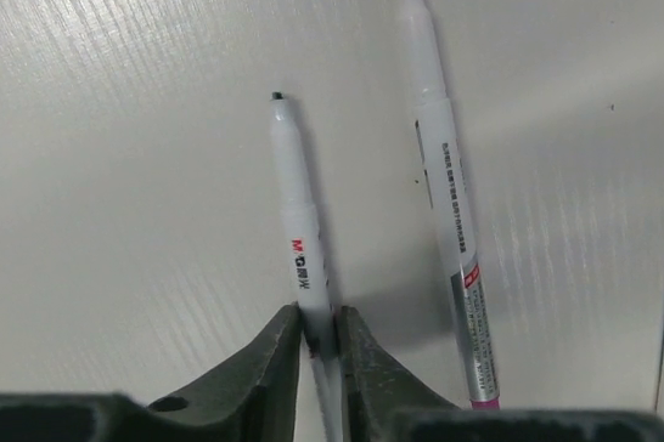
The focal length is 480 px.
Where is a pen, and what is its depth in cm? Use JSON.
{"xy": [435, 130], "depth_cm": 12.4}
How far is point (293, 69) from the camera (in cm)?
12.4
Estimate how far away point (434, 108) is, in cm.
12.3
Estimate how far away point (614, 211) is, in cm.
13.5
